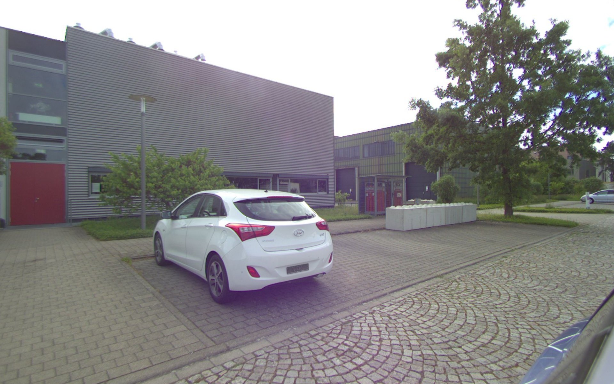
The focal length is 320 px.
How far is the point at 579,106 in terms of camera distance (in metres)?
12.8

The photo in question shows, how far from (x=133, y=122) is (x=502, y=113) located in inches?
680

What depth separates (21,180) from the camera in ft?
43.4

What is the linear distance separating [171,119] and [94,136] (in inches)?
145

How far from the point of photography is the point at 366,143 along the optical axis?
47.9 metres

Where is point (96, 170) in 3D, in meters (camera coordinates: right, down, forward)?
(-9.62, -0.82, 14.81)

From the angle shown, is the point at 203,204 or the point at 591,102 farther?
the point at 591,102

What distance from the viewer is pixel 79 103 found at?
14513 mm

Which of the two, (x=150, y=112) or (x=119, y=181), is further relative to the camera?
(x=150, y=112)

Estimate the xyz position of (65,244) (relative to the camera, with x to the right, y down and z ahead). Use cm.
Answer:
(-606, 138, 810)

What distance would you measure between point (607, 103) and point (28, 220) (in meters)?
24.0

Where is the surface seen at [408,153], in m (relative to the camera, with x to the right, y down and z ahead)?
(5.50, -1.74, 16.54)

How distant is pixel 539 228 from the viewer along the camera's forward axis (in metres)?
12.3

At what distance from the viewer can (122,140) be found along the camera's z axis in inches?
613

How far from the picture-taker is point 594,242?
9.11 m

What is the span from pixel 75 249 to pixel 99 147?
9.13 metres

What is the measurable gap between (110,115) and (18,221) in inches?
227

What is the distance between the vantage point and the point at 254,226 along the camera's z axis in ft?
13.1

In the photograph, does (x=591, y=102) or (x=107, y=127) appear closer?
(x=591, y=102)

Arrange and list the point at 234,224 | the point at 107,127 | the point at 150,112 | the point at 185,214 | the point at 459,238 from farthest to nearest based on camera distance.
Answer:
the point at 150,112, the point at 107,127, the point at 459,238, the point at 185,214, the point at 234,224

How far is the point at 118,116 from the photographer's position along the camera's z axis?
15.5 m

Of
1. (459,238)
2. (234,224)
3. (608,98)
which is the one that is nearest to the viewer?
(234,224)

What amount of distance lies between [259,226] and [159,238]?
322 cm
